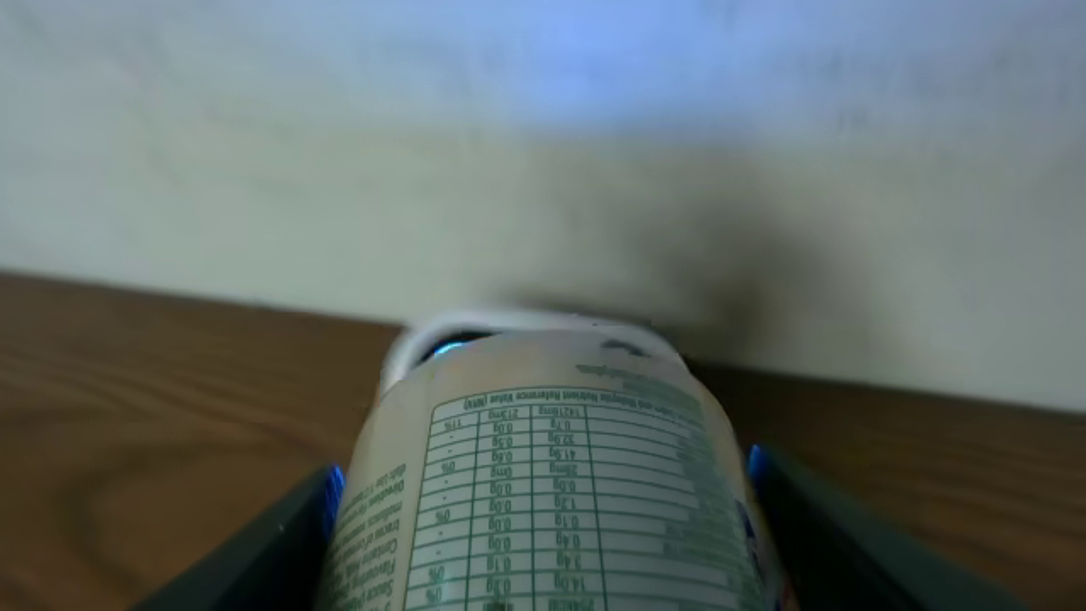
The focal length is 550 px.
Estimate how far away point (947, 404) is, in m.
0.231
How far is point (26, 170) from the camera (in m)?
0.213
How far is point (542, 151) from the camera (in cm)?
15.5
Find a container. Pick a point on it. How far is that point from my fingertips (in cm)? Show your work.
Where the fingertips would meet: pixel (536, 505), depth ≈ 9.5 cm
Container: pixel (552, 493), depth ≈ 6.6 cm
Forward = object depth − fingertip depth = 6.6 − 9.5 = -2.9 cm
Right of the fingertips ≈ 0.2 cm
Down from the fingertips ≈ -1.2 cm
Total distance = √(forward² + right² + down²) = √((-2.9)² + 0.2² + (-1.2)²) = 3.1 cm
